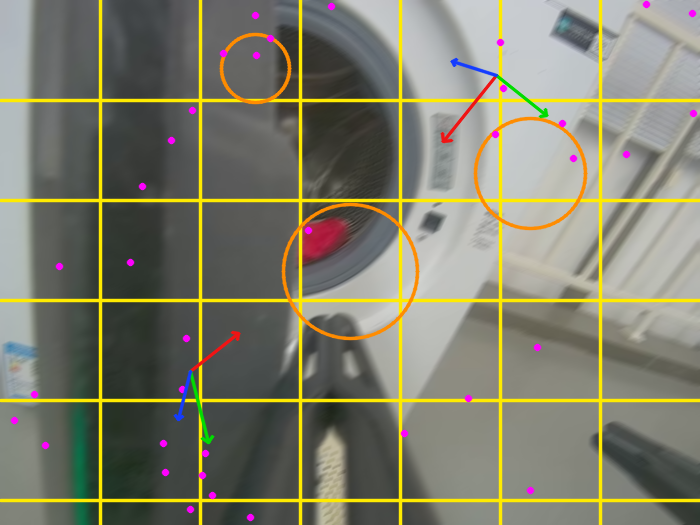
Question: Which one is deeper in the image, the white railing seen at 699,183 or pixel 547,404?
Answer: The white railing seen at 699,183.

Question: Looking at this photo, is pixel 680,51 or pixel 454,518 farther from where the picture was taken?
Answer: Pixel 680,51.

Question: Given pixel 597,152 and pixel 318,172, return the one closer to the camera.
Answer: Pixel 318,172.

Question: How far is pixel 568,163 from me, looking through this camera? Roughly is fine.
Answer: 1.5 meters.

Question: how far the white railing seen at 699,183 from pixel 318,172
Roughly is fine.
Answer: 1.5 meters.

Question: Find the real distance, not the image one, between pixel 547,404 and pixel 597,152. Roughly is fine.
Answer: 1.0 meters.

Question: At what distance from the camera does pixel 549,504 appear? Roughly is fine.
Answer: 0.8 meters.

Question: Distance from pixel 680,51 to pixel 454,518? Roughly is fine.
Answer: 1.6 meters.

